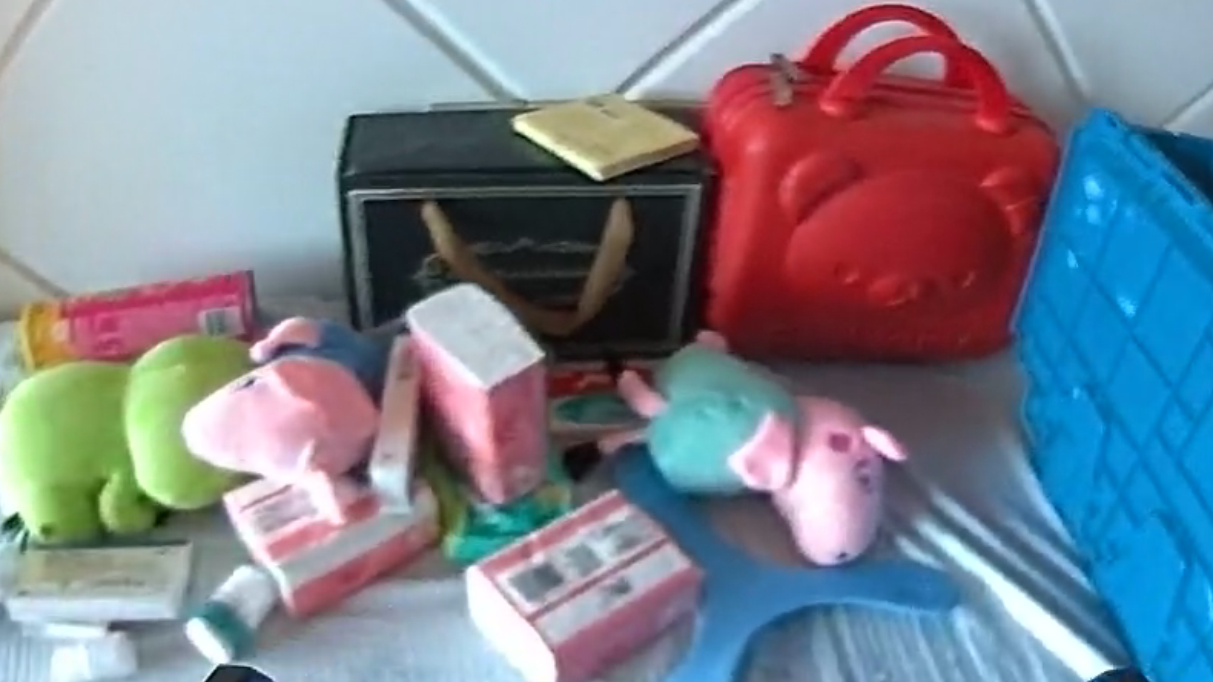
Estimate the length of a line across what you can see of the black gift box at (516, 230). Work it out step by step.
Physical size: about 28.6 cm
Edge pixels: (336, 202), (702, 259)
Size in the image = sqrt((702 - 336)^2 + (259 - 202)^2) = 370 px
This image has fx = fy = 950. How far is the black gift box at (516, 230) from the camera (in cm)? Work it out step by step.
Distance from the camera = focal length * physical size / size in the image = 950 * 28.6 / 370 = 73.4 cm
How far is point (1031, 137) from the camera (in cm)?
71.6
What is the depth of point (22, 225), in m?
0.697
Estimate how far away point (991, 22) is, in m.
0.807
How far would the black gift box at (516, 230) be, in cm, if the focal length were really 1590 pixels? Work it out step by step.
Distance from the camera = focal length * physical size / size in the image = 1590 * 28.6 / 370 = 122.9 cm
